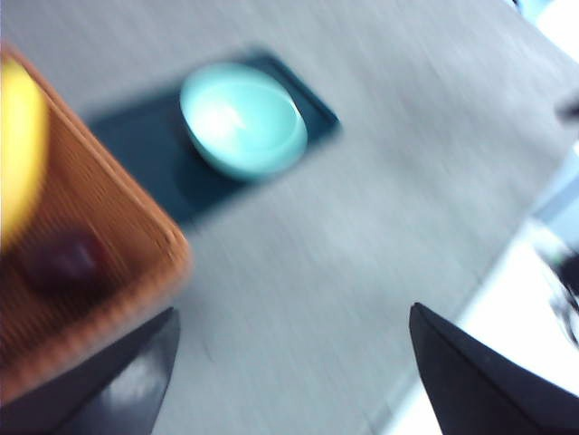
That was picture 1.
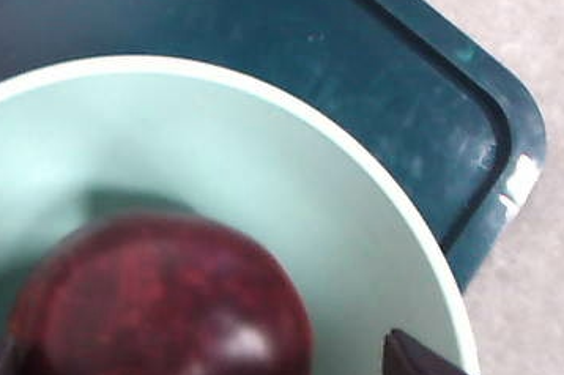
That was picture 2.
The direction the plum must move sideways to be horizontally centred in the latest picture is right.
